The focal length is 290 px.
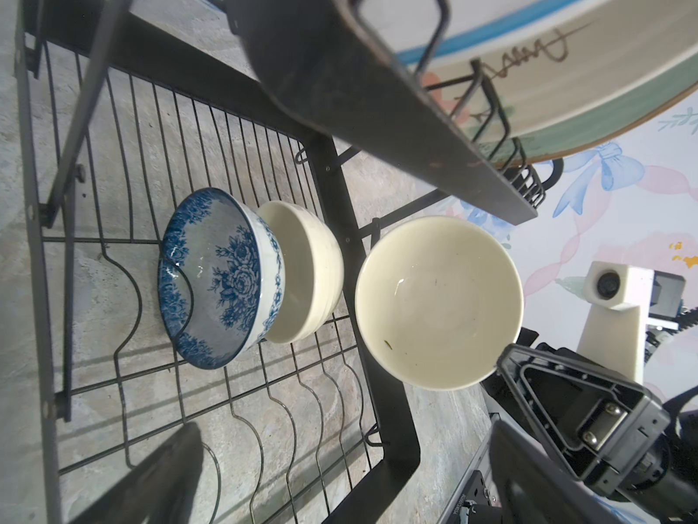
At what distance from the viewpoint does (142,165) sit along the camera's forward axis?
0.257 metres

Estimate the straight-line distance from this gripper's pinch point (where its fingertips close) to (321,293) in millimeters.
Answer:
129

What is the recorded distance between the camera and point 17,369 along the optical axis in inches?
6.67

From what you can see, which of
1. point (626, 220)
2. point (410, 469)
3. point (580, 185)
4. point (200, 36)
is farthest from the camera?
point (580, 185)

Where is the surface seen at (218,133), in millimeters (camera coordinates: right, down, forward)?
(-144, -132, 324)

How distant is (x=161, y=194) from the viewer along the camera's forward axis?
0.264 metres

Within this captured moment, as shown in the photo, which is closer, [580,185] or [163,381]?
[163,381]

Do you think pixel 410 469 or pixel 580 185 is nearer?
pixel 410 469

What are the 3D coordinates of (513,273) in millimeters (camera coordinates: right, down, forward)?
(108, 7, 195)

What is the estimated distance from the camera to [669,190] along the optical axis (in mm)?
531

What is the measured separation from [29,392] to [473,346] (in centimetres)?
28.5

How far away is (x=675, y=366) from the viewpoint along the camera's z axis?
0.529m

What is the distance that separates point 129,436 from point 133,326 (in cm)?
7.0

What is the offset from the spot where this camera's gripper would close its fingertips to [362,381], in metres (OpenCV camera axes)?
(0.019, 0.095, 0.292)

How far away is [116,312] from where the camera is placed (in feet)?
0.699

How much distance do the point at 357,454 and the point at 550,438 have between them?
0.727ft

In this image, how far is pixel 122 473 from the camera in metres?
0.187

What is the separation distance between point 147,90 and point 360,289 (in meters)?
0.274

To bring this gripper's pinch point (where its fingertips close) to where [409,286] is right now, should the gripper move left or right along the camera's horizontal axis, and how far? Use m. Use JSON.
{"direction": "right", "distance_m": 0.052}

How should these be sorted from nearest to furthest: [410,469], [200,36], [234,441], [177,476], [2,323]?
1. [177,476]
2. [2,323]
3. [234,441]
4. [410,469]
5. [200,36]

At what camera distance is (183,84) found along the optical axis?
0.913ft

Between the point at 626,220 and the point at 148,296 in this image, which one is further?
the point at 626,220

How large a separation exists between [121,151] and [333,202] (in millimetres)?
223

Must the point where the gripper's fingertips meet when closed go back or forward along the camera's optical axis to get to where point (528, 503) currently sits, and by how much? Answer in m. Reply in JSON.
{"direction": "back", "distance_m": 0.019}

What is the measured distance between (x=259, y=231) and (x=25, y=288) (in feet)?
0.499

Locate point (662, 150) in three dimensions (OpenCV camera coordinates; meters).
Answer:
(0.564, -0.187, 0.538)

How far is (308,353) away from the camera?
33.3 centimetres
